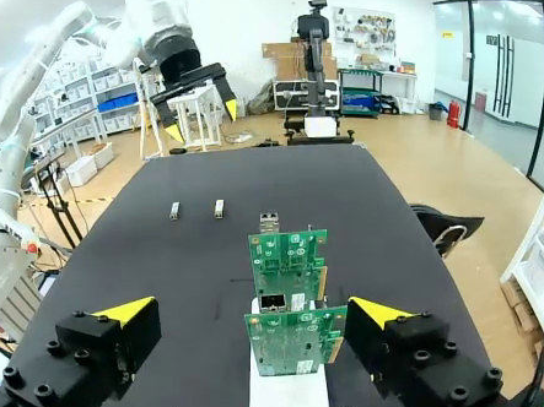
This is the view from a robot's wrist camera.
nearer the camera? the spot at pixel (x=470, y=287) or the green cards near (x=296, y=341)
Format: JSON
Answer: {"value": "green cards near (x=296, y=341)"}
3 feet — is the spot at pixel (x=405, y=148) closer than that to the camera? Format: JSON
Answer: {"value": false}
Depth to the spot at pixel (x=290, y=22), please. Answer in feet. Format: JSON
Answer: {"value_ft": 10.8}
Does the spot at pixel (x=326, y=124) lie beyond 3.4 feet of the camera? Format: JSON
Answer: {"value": true}
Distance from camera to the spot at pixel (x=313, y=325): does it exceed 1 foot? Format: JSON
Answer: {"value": false}
